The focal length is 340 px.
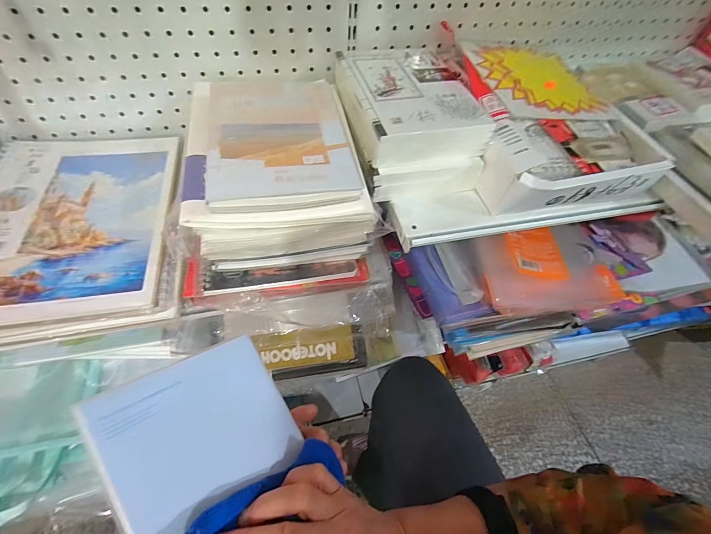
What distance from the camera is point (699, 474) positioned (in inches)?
39.79

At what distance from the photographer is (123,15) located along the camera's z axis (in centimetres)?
39.1

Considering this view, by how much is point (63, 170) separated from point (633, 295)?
1.002 m

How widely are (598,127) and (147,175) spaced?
59.2cm

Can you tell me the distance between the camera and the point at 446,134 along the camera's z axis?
1.206 feet

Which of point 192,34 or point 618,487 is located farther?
point 192,34

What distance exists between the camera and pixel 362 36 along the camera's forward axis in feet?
1.532

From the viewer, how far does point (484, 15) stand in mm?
482

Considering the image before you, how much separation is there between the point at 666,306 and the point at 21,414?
121.6cm

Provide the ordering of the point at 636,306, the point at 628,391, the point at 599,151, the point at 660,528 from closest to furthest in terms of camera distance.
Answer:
the point at 660,528 < the point at 599,151 < the point at 636,306 < the point at 628,391

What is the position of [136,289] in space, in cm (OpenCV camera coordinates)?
(-22.8, 2.3, 35.0)

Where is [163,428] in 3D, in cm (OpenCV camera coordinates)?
(-14.0, 11.8, 24.5)

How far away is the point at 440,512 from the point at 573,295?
411mm

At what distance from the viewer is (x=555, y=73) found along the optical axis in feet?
1.554

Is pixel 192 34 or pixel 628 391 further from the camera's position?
pixel 628 391

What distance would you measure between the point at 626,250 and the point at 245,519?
861mm

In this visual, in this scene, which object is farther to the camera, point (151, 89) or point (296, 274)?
point (151, 89)

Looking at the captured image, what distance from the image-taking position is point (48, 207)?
0.405 m

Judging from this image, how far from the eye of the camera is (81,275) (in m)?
0.356

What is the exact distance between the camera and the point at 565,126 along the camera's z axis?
1.363 feet

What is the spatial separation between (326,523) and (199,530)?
0.085 meters

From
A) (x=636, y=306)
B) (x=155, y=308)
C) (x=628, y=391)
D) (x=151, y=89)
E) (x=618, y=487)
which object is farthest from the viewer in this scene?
(x=628, y=391)

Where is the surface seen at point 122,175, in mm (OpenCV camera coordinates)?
(-309, -121, 446)
